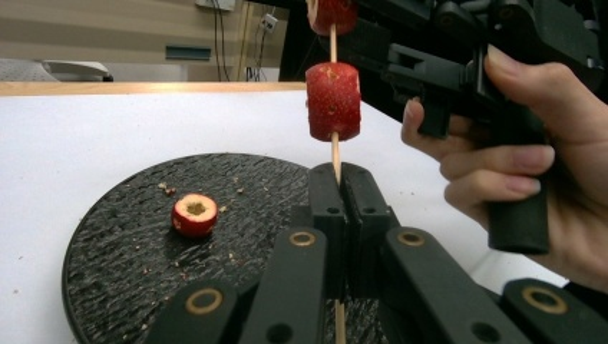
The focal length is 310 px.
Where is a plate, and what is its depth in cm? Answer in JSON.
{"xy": [108, 244], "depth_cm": 17.7}
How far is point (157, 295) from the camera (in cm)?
16.4
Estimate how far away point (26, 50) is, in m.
1.121
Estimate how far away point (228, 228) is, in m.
0.223
